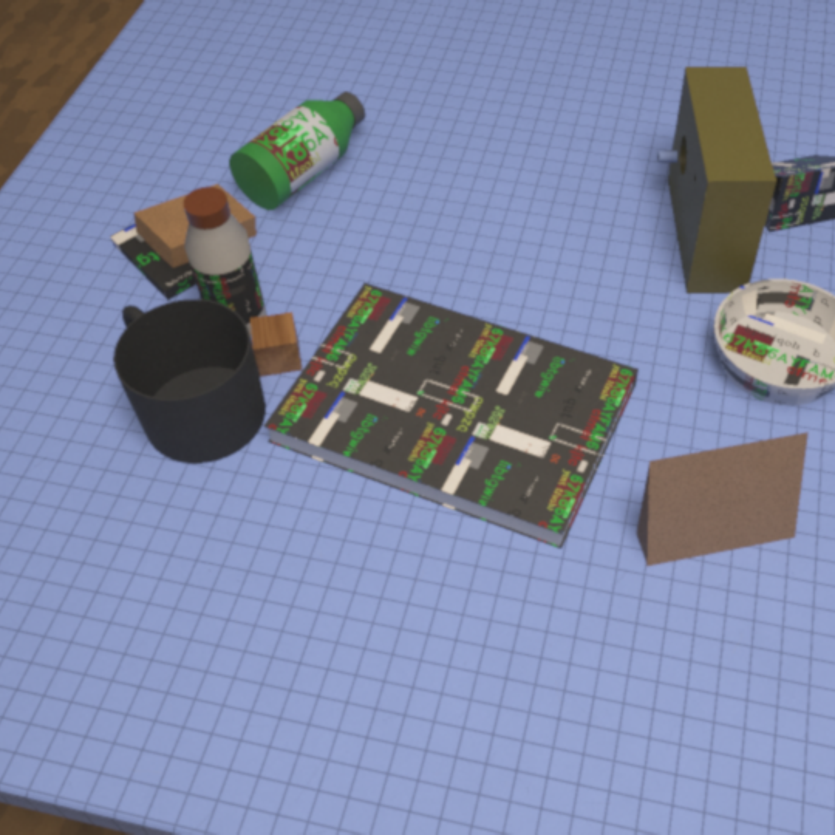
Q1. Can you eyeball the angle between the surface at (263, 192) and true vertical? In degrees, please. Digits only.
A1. 0

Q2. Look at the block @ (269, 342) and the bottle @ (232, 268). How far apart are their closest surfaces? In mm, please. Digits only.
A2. 11

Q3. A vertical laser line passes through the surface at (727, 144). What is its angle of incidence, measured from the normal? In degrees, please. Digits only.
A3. 0

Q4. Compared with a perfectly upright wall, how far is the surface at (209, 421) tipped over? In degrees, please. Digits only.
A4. 1

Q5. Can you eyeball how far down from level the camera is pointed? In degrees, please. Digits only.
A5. 52

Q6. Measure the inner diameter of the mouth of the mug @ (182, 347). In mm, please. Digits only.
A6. 88

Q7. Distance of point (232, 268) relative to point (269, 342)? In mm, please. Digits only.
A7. 59

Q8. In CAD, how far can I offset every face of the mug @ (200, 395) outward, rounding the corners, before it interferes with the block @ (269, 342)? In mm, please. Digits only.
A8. 5

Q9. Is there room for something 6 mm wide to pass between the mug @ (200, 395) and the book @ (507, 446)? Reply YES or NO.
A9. YES.

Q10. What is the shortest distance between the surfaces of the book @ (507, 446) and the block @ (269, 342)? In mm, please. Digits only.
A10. 10

